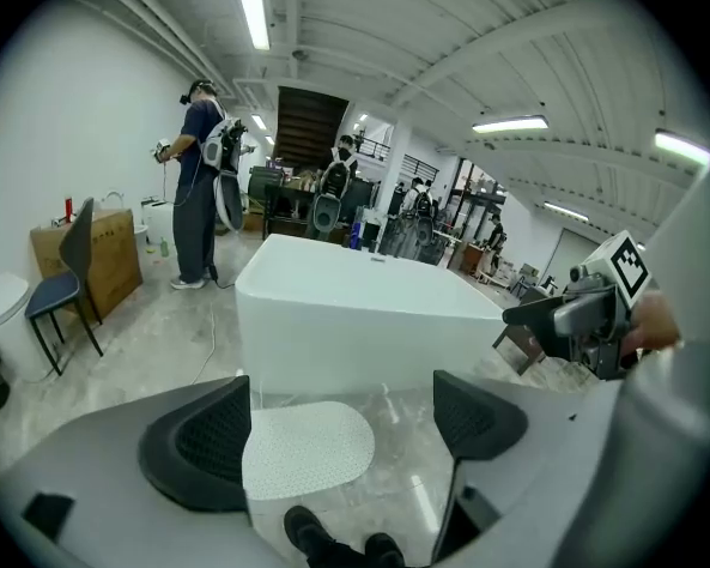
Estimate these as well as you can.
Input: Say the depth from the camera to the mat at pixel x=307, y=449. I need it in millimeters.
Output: Estimated at 560 mm.
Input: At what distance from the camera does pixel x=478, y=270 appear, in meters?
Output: 4.221 m.
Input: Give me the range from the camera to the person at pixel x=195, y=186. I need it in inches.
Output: About 34.3 in.
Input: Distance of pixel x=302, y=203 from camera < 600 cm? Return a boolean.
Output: true
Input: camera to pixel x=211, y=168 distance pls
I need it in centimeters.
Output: Approximately 92.3 cm.
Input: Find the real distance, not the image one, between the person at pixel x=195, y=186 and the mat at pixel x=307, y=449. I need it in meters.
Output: About 1.622 m, straight-line.
